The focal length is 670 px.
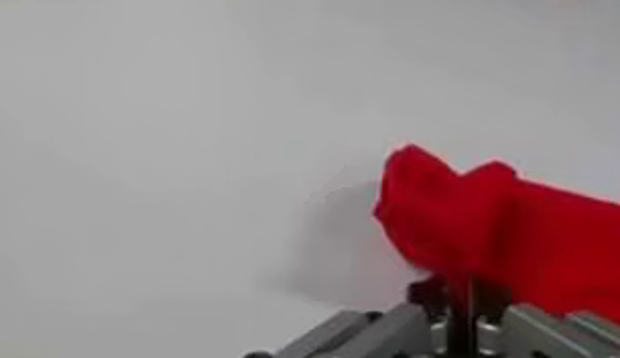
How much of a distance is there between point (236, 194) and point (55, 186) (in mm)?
72

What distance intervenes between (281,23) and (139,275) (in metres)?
0.223

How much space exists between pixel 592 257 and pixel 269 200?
134mm

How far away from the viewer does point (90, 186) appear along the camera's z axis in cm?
29.1

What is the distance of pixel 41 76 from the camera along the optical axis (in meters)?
0.363

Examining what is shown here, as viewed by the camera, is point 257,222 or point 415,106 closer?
point 257,222

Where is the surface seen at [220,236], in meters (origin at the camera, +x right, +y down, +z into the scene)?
(-0.033, 0.022, 0.266)

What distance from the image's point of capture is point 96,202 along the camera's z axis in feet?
0.928

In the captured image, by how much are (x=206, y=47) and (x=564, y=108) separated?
0.206m

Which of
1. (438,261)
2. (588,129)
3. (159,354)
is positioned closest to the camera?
(159,354)

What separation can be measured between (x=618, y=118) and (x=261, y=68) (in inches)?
7.83

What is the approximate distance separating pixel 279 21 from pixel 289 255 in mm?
213

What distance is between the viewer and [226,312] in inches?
9.31

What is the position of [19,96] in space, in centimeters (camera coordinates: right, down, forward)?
(-13.8, -4.0, 34.6)

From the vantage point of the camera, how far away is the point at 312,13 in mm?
439

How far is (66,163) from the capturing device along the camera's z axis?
30.2 centimetres

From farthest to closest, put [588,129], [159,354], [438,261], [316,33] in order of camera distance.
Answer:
[316,33] → [588,129] → [438,261] → [159,354]

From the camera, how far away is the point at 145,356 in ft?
0.727

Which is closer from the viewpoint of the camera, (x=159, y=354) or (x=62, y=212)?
(x=159, y=354)

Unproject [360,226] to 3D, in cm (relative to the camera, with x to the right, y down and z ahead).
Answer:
(2.1, 1.9, 27.3)

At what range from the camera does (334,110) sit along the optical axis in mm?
343

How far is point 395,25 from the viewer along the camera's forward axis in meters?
0.430

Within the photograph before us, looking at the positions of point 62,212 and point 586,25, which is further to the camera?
point 586,25
